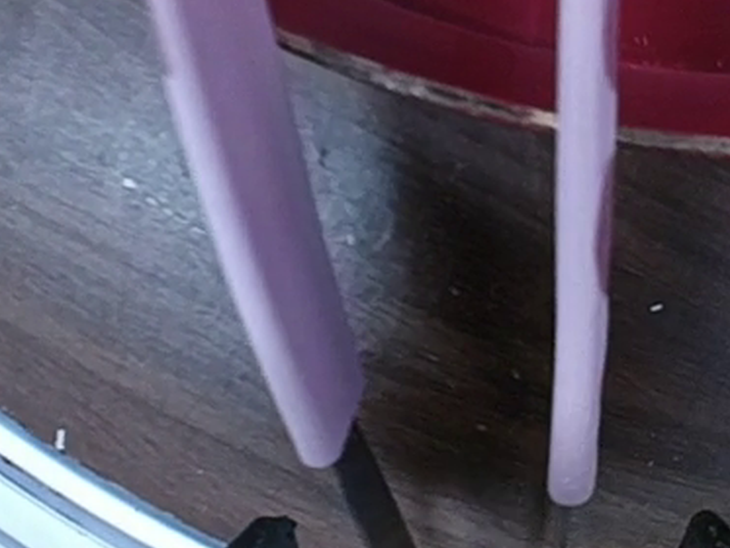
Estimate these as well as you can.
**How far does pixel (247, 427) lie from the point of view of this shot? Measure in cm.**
~13.4 cm

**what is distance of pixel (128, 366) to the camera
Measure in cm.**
~13.6 cm

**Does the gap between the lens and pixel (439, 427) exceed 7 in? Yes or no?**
No

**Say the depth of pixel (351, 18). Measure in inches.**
~3.5 in

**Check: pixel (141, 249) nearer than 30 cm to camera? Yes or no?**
Yes

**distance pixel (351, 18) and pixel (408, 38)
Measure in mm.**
~9 mm

